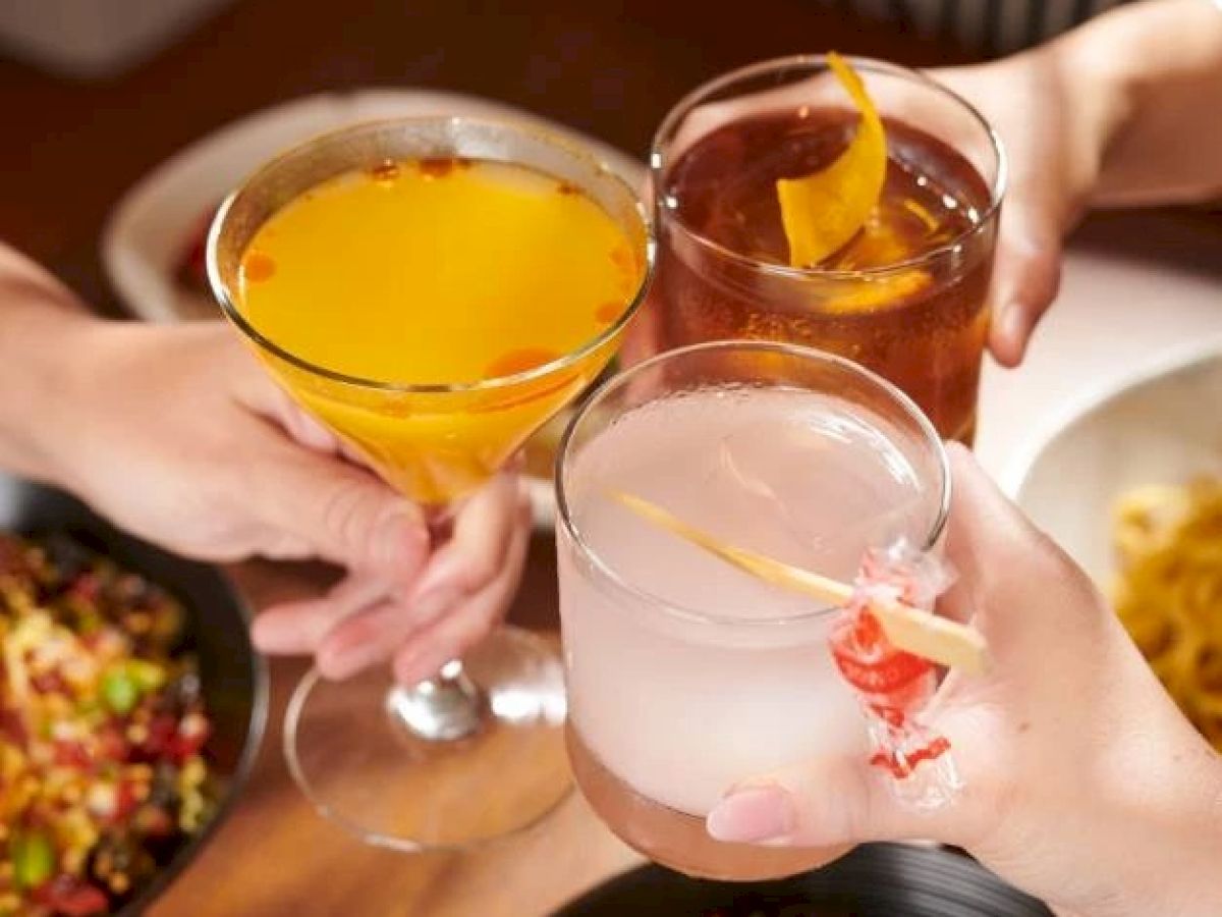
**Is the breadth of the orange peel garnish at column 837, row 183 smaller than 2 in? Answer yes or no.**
yes

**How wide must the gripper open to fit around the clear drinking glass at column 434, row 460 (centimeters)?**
~8.5 cm

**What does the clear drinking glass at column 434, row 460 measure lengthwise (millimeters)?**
~186 mm

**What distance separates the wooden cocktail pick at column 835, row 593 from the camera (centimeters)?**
~49.0 cm

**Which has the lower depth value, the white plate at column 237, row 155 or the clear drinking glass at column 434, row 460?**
the clear drinking glass

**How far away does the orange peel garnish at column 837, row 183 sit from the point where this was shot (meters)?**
~0.579 m

